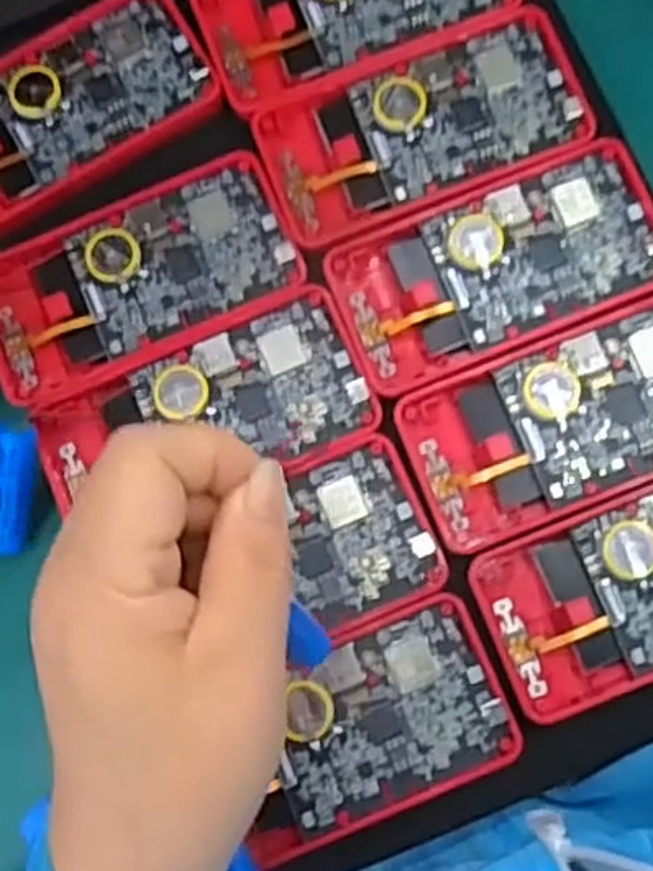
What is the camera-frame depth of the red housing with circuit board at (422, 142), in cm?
37.6
